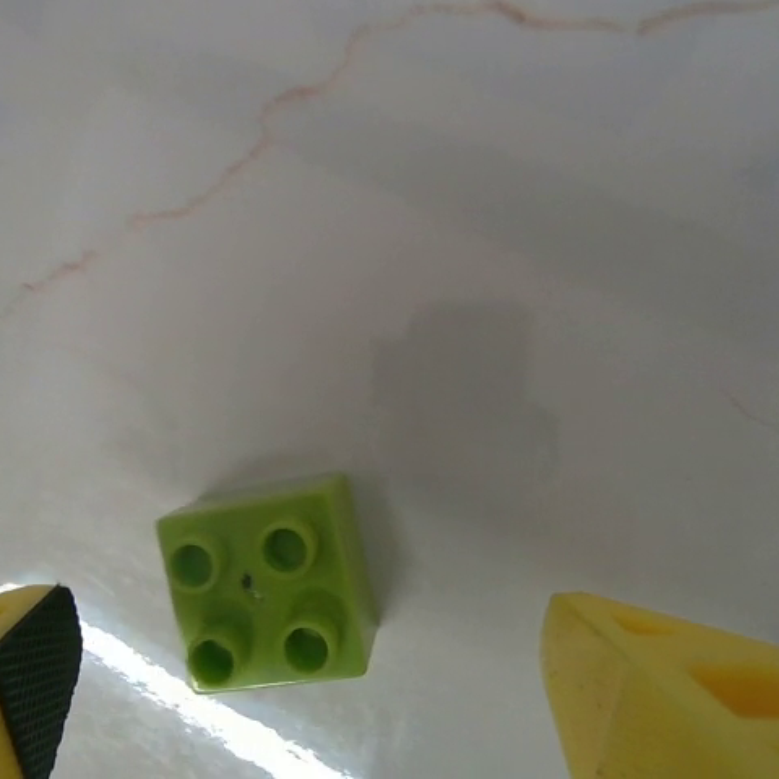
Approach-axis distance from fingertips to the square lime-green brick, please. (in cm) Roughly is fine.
about 1 cm
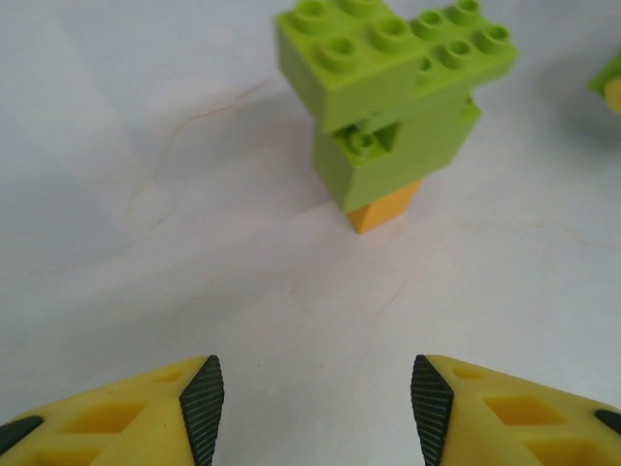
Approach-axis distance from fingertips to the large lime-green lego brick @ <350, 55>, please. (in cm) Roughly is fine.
about 4 cm
